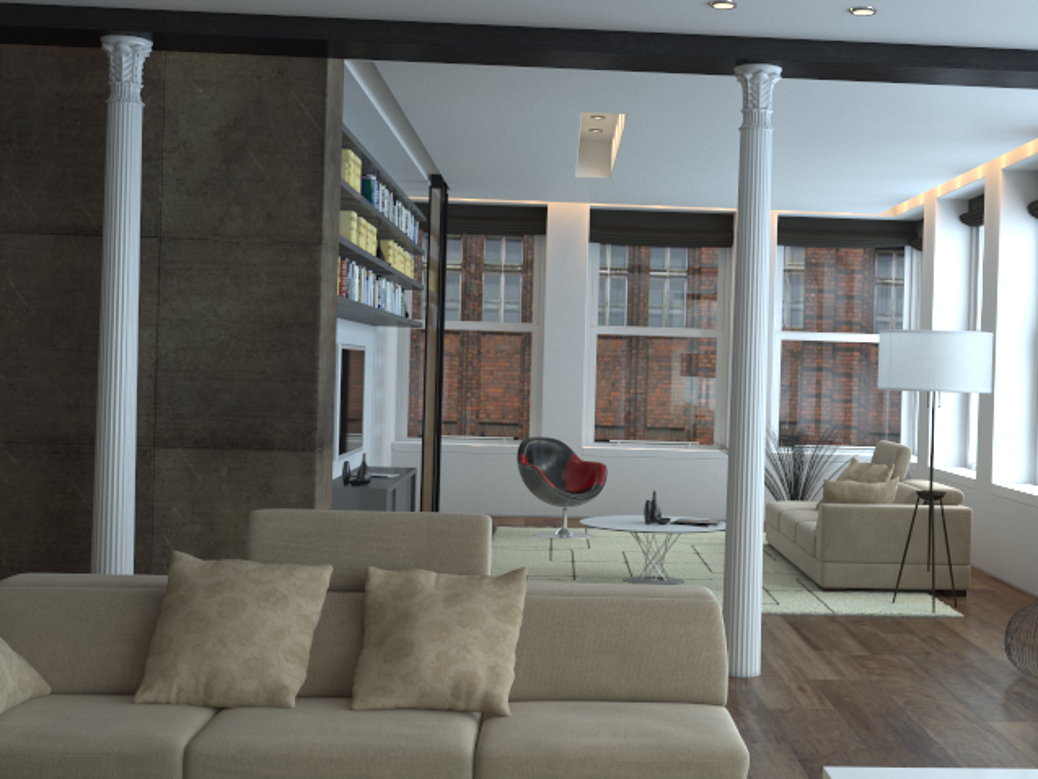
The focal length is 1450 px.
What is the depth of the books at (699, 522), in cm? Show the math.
Edges: (671, 519), (720, 524)
Actual size: about 33.2 cm
Size in pixels = sqrt((720 - 671)^2 + (524 - 519)^2) = 49 px
Distance = focal length * actual size / size in pixels = 1450 * 33.2 / 49 = 982.4 cm
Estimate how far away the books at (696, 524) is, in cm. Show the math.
Edges: (669, 522), (722, 526)
Actual size: about 35.8 cm
Size in pixels = sqrt((722 - 669)^2 + (526 - 522)^2) = 53 px
Distance = focal length * actual size / size in pixels = 1450 * 35.8 / 53 = 979.4 cm
